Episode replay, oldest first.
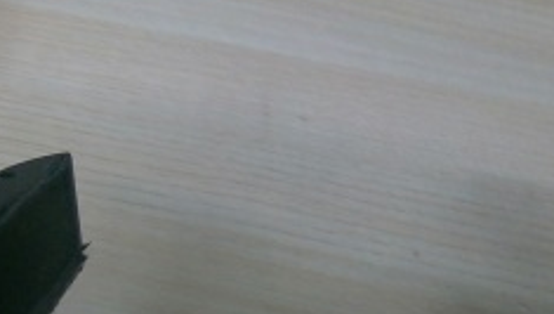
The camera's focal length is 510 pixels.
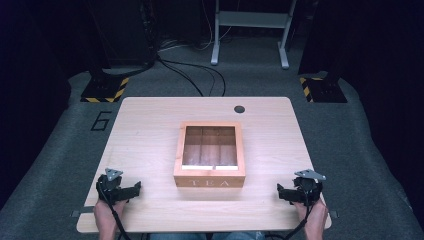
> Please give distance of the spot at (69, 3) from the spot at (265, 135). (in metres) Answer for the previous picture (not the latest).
0.070 meters
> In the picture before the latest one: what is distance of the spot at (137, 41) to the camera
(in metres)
0.139 meters
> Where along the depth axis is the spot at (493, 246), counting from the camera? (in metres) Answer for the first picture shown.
0.118 meters
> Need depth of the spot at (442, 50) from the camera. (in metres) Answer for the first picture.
0.139 meters
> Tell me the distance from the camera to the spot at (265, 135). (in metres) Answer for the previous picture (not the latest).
0.128 meters
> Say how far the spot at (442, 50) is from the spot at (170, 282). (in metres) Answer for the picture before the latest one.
0.092 meters
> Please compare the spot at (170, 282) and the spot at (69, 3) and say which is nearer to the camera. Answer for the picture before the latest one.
The spot at (170, 282)
